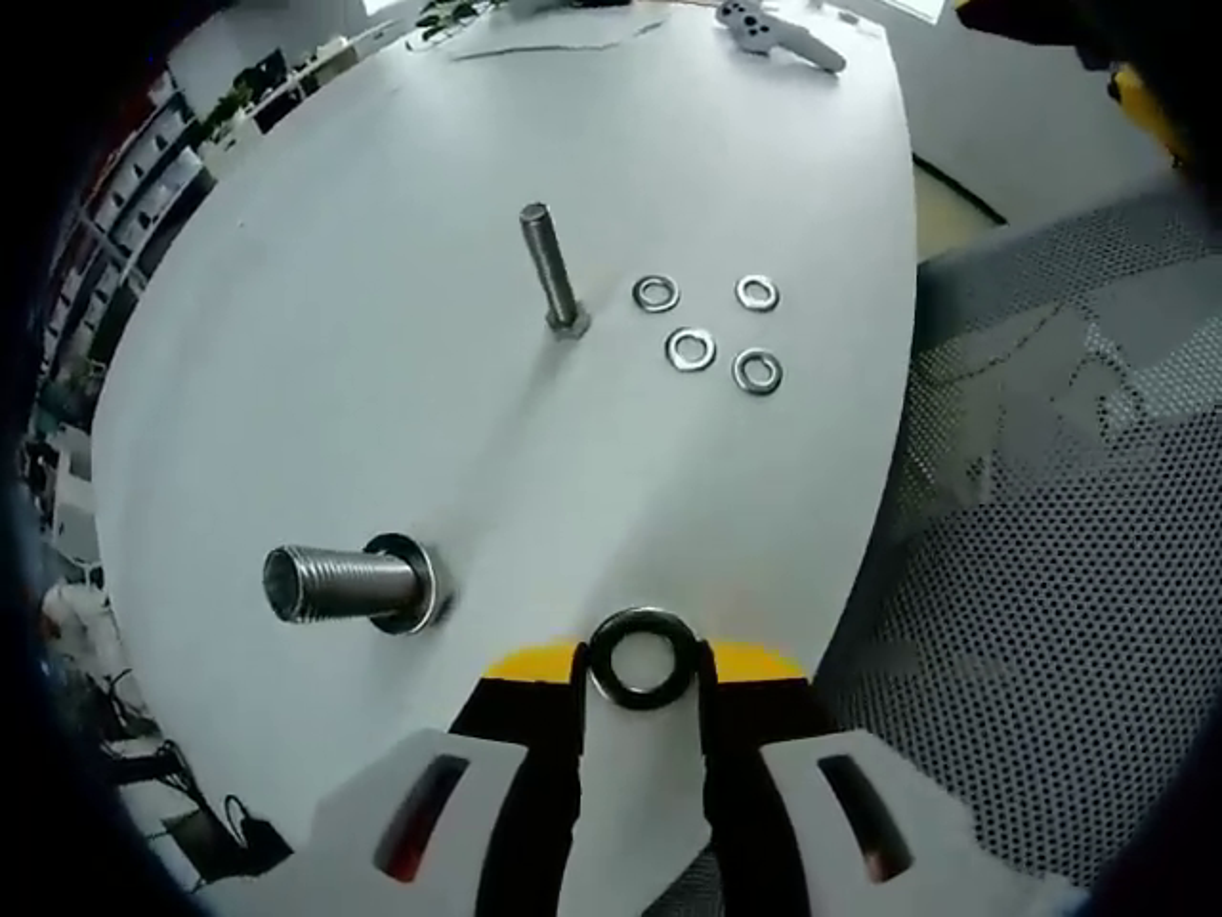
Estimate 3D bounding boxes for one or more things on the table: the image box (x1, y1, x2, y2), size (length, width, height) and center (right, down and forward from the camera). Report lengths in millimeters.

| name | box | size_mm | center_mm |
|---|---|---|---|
| metal bolt | [519, 203, 590, 338] | [14, 10, 61] | [-19, -59, 125] |

